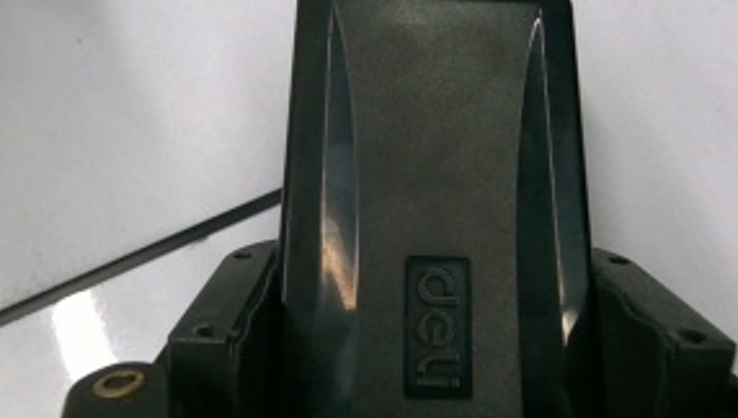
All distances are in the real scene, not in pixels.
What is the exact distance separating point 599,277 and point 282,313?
46 millimetres

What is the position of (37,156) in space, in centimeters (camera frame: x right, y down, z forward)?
(-7.5, -1.2, 12.6)

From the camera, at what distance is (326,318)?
77 mm

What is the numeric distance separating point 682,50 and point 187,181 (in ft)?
0.400

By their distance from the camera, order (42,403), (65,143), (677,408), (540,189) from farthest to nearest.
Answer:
(65,143), (42,403), (540,189), (677,408)

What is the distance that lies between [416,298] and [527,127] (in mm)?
31

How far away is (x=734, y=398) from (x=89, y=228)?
0.119 m

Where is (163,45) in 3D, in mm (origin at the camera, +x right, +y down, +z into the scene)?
(-49, -39, 136)

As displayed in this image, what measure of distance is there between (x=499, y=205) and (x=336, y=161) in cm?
2.4

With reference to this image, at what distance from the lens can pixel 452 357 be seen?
75 mm

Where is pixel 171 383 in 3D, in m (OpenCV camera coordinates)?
(-0.021, 0.019, 0.060)

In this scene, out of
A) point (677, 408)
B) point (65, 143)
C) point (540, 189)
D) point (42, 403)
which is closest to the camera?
point (677, 408)

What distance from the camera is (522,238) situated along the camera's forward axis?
0.080 m

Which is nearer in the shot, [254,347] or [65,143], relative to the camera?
[254,347]

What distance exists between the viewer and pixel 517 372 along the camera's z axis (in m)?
0.075

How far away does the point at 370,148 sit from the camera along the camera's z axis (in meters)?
0.083

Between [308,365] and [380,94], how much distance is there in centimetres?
4.1

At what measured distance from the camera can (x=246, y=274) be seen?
0.080 meters

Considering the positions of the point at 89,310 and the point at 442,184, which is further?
the point at 89,310

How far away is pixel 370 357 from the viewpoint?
0.075 metres

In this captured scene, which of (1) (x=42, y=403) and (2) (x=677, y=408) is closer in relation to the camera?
(2) (x=677, y=408)

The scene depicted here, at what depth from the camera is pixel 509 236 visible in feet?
0.262

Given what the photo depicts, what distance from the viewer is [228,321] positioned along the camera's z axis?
65 mm
